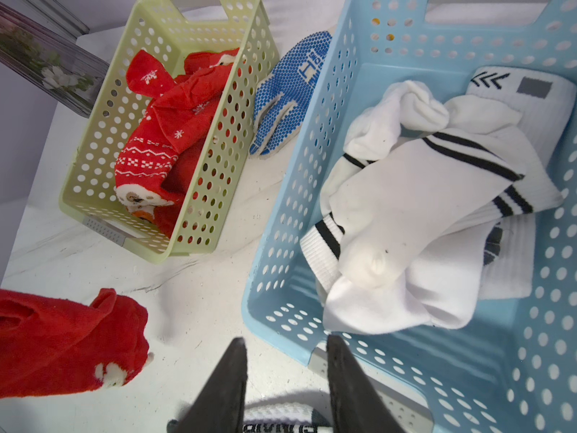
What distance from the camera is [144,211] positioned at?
33.1 centimetres

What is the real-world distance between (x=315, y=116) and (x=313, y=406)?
0.263 metres

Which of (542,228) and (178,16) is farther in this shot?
(178,16)

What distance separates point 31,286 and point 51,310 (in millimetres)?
403

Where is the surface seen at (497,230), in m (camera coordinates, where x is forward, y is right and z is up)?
(0.200, 0.169, -0.010)

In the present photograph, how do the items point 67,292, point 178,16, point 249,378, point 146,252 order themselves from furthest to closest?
point 67,292, point 178,16, point 249,378, point 146,252

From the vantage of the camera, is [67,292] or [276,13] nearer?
[276,13]

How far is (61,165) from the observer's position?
464 millimetres

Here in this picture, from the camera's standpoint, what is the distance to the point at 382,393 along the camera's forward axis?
6.22 inches

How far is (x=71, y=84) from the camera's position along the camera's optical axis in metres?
0.375

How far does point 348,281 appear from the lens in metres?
0.203

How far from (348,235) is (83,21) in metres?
0.741

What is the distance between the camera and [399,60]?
261 millimetres

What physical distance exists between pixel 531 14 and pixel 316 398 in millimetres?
356

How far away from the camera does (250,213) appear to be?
1.004 ft

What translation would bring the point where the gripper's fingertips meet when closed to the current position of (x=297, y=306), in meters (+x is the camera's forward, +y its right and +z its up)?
(0.153, 0.010, -0.037)

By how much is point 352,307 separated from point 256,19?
28.8cm

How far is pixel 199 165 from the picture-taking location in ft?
0.784

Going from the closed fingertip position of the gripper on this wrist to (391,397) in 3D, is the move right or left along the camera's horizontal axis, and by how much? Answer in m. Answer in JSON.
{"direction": "right", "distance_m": 0.066}

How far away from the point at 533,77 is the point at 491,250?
15.1 cm

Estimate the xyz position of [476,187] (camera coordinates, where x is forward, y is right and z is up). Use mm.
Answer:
(168, 129, 19)

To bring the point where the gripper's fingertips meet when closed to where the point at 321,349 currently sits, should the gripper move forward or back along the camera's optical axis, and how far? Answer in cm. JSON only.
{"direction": "forward", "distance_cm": 9.0}

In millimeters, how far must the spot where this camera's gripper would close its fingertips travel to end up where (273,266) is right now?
129

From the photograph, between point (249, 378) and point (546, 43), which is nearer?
point (546, 43)

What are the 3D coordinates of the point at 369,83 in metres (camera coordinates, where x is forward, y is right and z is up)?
(0.276, 0.092, 0.142)

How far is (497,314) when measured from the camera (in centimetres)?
21.1

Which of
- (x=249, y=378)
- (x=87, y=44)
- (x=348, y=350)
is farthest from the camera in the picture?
(x=87, y=44)
